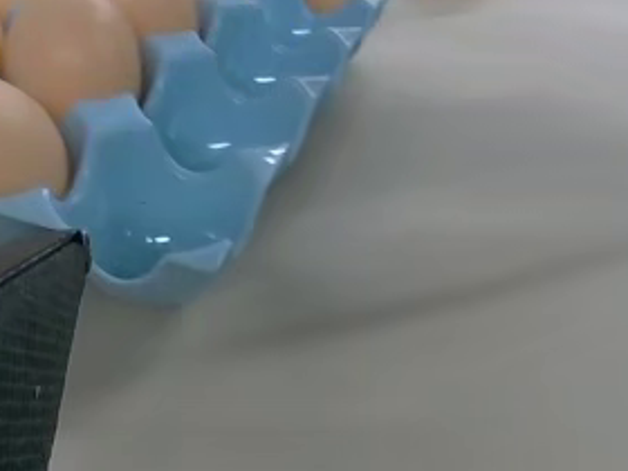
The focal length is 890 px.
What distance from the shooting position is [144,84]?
27.0 cm

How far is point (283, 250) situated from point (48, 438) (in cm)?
17.2

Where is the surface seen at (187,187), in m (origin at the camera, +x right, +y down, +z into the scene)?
(-0.034, -0.013, 0.236)

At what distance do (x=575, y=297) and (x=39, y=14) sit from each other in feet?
0.58

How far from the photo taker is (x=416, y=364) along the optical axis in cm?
22.6

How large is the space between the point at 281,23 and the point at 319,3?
0.03 metres

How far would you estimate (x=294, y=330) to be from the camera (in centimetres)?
23.1

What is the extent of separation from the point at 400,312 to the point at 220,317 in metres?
0.05

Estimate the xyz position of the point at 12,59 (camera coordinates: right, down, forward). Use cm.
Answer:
(-8.7, -5.1, 25.2)

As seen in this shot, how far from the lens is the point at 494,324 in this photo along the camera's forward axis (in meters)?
0.24

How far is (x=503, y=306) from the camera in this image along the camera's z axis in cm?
25.1

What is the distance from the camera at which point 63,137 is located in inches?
9.36

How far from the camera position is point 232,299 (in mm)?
239

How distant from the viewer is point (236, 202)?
230 millimetres

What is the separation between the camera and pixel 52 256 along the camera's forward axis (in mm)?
90

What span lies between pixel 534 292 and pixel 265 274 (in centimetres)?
7.8

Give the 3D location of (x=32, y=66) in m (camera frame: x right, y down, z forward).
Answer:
(-0.079, -0.048, 0.248)
